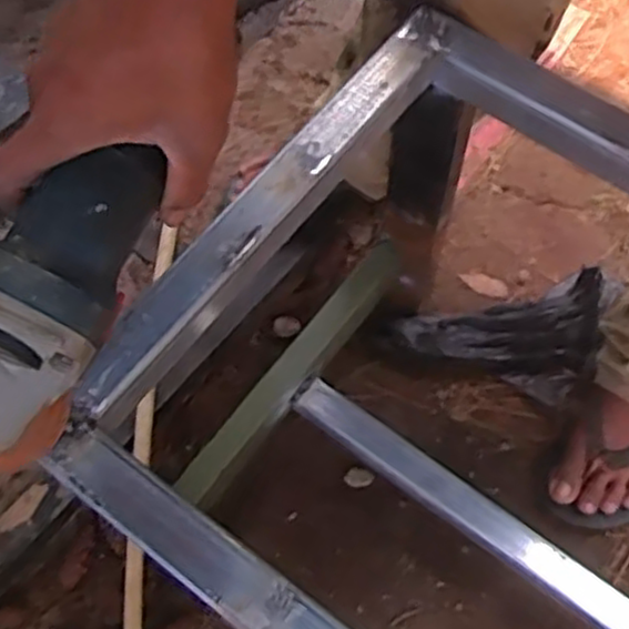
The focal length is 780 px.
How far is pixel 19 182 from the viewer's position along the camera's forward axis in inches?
14.63

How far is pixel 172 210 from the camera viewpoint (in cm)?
41.2

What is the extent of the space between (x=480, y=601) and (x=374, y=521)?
129 millimetres

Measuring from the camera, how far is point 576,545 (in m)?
0.77

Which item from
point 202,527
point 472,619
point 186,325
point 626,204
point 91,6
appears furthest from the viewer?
point 626,204

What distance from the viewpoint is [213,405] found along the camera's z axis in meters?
0.84

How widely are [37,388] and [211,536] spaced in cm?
12.0

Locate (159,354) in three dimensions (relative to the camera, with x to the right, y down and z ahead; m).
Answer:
(-0.090, 0.023, 0.453)

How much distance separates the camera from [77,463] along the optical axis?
42.0 centimetres

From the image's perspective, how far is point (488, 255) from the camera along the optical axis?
92.3cm

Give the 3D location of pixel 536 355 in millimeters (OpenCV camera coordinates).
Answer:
(243, 45, 848)

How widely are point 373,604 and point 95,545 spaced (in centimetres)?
28.5

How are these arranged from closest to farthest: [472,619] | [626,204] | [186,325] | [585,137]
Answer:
[186,325] → [585,137] → [472,619] → [626,204]

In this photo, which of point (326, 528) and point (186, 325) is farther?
point (326, 528)

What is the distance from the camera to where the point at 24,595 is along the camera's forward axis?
2.518ft

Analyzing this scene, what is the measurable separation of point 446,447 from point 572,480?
0.13 m

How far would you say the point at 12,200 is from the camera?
376 mm

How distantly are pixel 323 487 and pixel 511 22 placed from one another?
0.47 meters

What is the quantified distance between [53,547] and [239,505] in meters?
0.19

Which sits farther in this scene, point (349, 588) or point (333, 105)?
point (349, 588)

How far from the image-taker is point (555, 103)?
527 millimetres

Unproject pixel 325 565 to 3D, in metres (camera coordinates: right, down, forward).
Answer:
(0.011, 0.250, 0.770)

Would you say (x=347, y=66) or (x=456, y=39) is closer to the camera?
(x=456, y=39)
